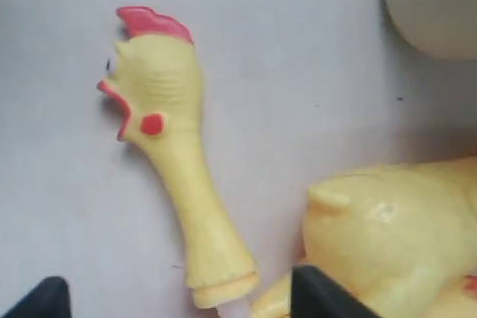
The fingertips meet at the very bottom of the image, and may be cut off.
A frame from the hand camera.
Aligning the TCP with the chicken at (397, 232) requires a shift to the right.
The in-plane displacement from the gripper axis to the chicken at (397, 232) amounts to 4.2 inches right and 1.3 inches down.
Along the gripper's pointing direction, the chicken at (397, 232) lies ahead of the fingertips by 4.3 inches.
